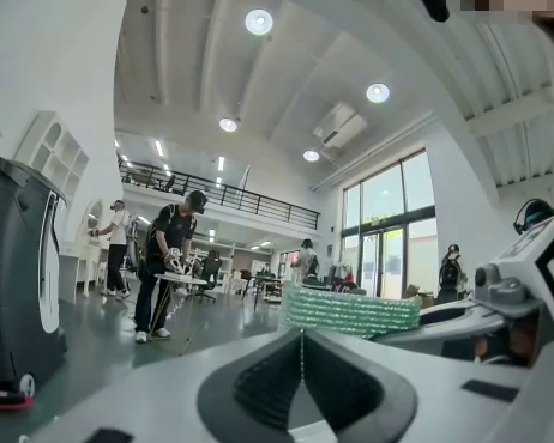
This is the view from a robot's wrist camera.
Prompt: Say whether the spot at pixel <301, 228> sits closer to the lens than the spot at pixel <416, 222> does. True or false?
Response: false

Prompt: Is the spot at pixel <356, 222> out past 300 centimeters from the camera? True or false?
Response: true

Prompt: What's the camera depth reading for the spot at pixel <250, 99> (cm)?
Response: around 503 centimeters

Prompt: I'd like the distance from the camera to the spot at pixel <398, 264>. Report lengths in cm.
Response: around 366 centimeters

